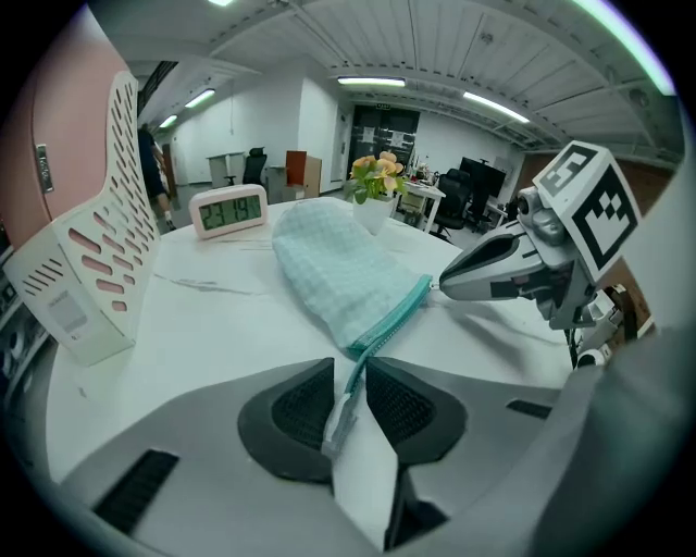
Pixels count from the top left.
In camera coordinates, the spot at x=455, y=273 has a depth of 153 mm.
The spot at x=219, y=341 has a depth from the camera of 112 mm.
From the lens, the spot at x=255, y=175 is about 2306 mm away.
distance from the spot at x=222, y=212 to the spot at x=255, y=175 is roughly 2977 mm
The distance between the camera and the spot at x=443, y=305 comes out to 177 mm.
